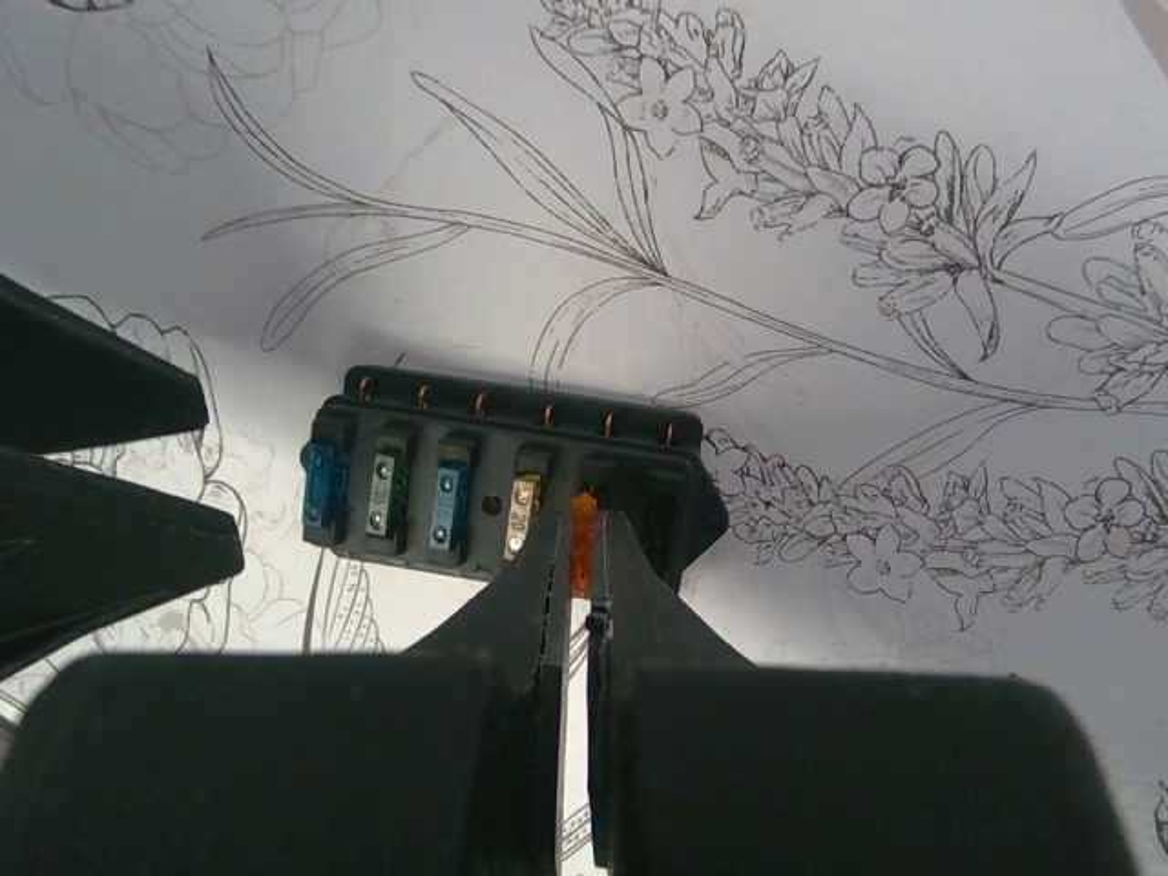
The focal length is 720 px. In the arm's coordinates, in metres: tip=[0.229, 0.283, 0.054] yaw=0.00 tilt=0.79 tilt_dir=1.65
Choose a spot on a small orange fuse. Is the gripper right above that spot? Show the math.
Small orange fuse: at (586, 510)
Where the gripper would land: (583, 493)
Offset right in the image: about 0.005 m
Offset up in the image: about 0.005 m (measured in the arm's xy plane; from this camera angle, the point appears below the landing spot)
Image right, in the arm's axes = (cos(yaw), sin(yaw)) = (cos(0.00), sin(0.00)) = (1.000, 0.000)
Image up, in the arm's axes = (-sin(yaw), cos(yaw)) = (0.000, 1.000)
Move = offset right * image right + offset up * image up = 0.005 * (1.000, 0.000) + 0.005 * (0.000, 1.000) = (0.005, 0.005) m
New position = tip + move = (0.229, 0.283) + (0.005, 0.005) = (0.234, 0.288) m
Distance to move = sqrt(0.005^2 + 0.005^2) = 0.007 m
Lined up (within 0.02 m)? 0.007 < 0.02, so yes
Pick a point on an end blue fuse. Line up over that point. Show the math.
End blue fuse: at (325, 491)
Where the gripper would land: (583, 493)
Offset right in the image: about -0.058 m
Offset up in the image: about 0.005 m
Image right, in the arm's axes = (cos(yaw), sin(yaw)) = (cos(0.00), sin(0.00)) = (1.000, 0.000)
Image up, in the arm's axes = (-sin(yaw), cos(yaw)) = (0.000, 1.000)
Move = offset right * image right + offset up * image up = -0.058 * (1.000, 0.000) + 0.005 * (0.000, 1.000) = (-0.058, 0.005) m
New position = tip + move = (0.229, 0.283) + (-0.058, 0.005) = (0.171, 0.288) m
Distance to move = sqrt((-0.058)^2 + 0.005^2) = 0.058 m
Lined up before the move (within 0.02 m)? 0.058 >= 0.02, so no
